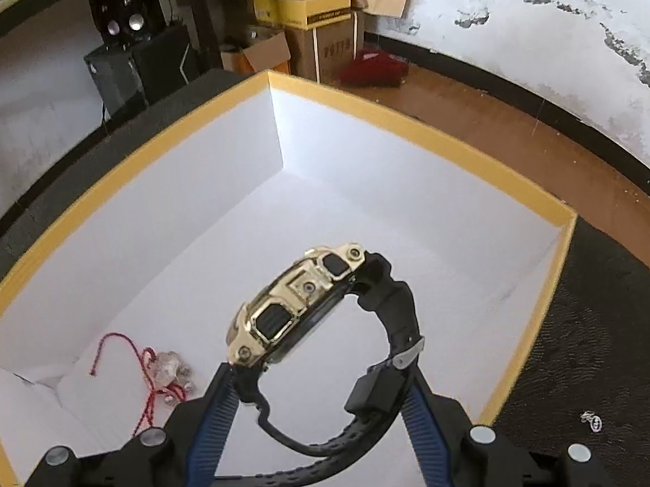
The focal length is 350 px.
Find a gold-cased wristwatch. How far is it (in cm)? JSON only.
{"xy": [268, 325], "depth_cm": 9.4}
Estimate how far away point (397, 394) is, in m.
0.098
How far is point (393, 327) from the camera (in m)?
0.108
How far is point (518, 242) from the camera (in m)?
0.189
